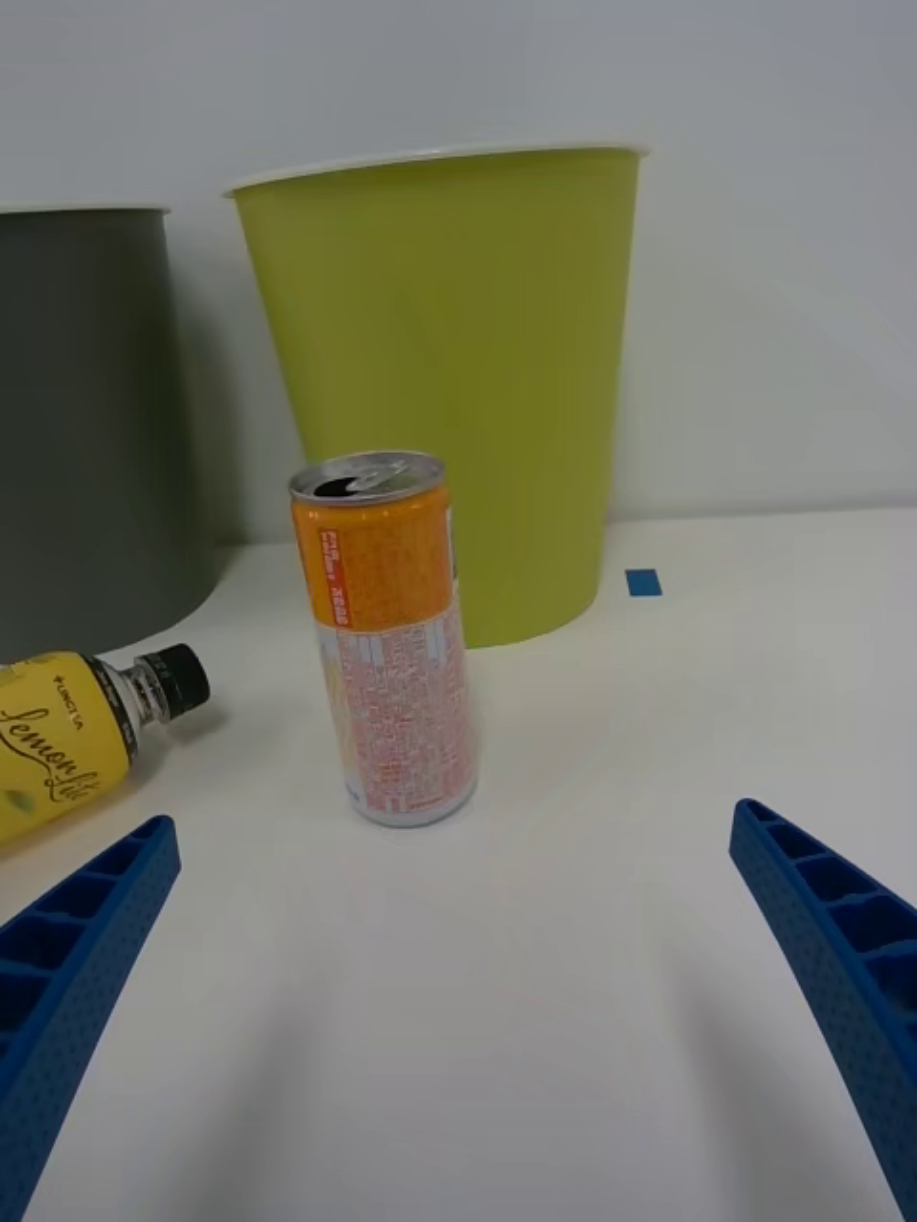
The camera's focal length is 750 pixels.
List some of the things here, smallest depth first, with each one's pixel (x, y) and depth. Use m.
- orange beverage can: [373, 531], 0.227 m
- yellow plastic bottle: [71, 724], 0.287 m
- yellow-green trash bin: [467, 310], 0.315 m
- dark gray trash bin: [104, 547], 0.420 m
- blue tape square: [642, 583], 0.458 m

